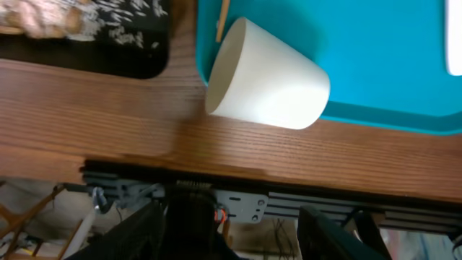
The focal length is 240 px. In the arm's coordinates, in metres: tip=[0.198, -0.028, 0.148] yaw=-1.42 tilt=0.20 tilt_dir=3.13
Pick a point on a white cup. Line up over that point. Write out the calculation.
White cup: at (270, 85)
Going straight down, the gripper lands at: (234, 105)
Gap right in the image: about 0.023 m
Gap up in the image: about 0.013 m
Image right, in the arm's axes = (cos(yaw), sin(yaw)) = (cos(-1.42), sin(-1.42)) = (0.150, -0.989)
Image up, in the arm's axes = (-sin(yaw), cos(yaw)) = (0.989, 0.150)
Move = gap right * image right + gap up * image up = 0.023 * (0.150, -0.989) + 0.013 * (0.989, 0.150) = (0.016, -0.021) m
Target = tip + move = (0.198, -0.028) + (0.016, -0.021) = (0.214, -0.049) m
Length of the move = sqrt(0.016^2 + (-0.021)^2) = 0.026 m
Lined up already (within 0.02 m)? 0.026 >= 0.02, so no
